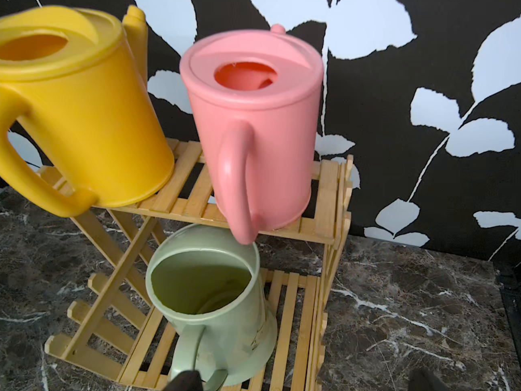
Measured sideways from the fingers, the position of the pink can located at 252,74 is 1.4 in left.
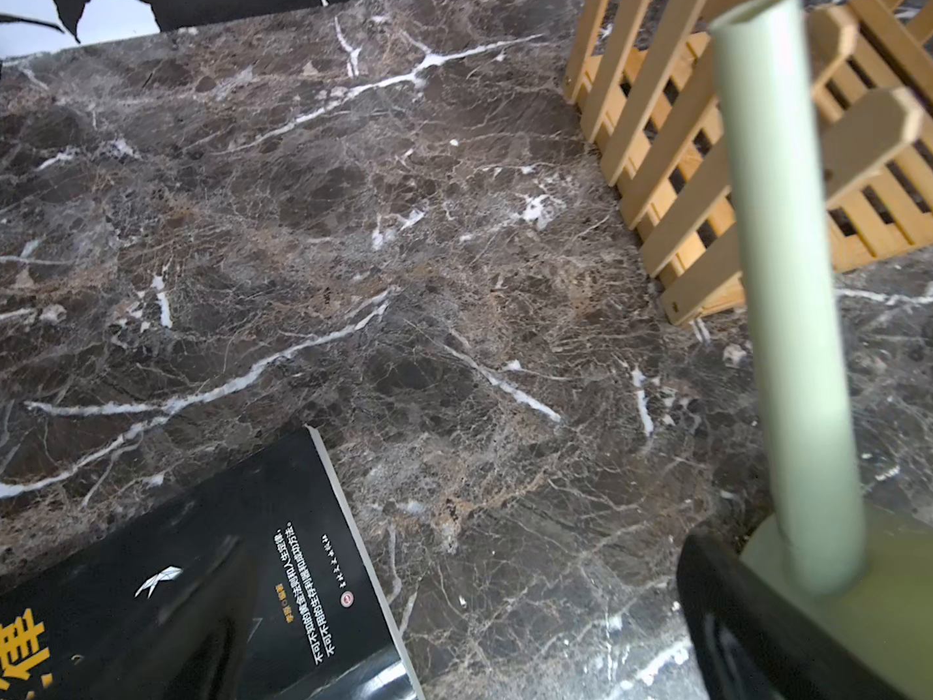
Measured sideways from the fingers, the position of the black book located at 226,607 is 1.8 in left.
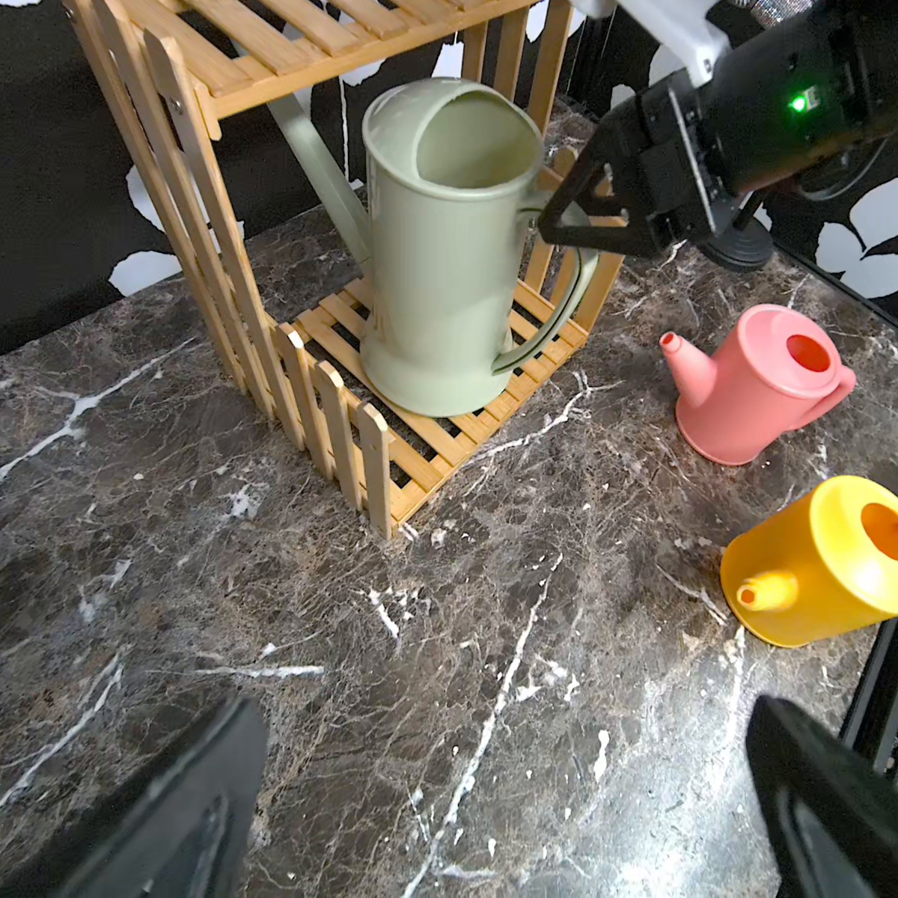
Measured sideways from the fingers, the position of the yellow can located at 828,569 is 8.6 in right.
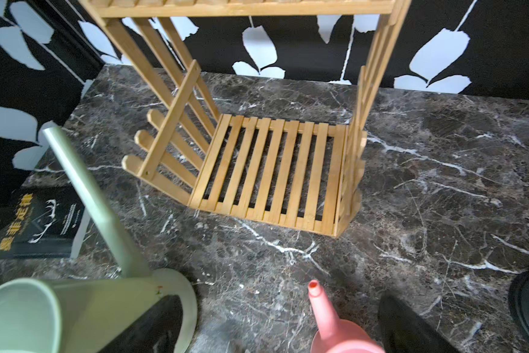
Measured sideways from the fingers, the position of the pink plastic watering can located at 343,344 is 2.6 in right.
